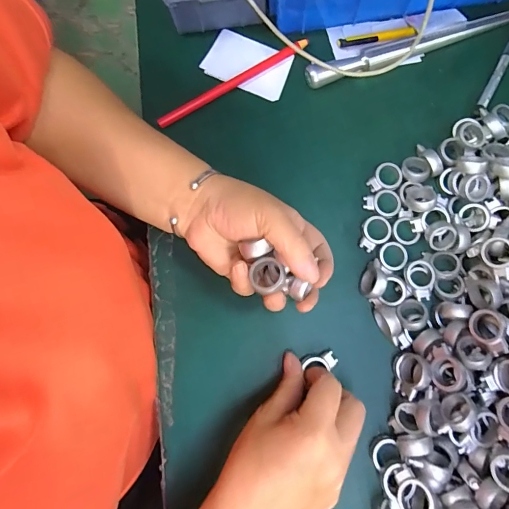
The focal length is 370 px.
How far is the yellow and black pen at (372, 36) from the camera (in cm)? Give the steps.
Opposite edges: (339, 45), (416, 30)
Real size across the line of sight ≈ 8.1 cm
Size in pixels = sqrt((416 - 339)^2 + (45 - 30)^2) = 78 px
Distance = focal length * real size / size in pixels = 370 * 8.1 / 78 = 38.4 cm
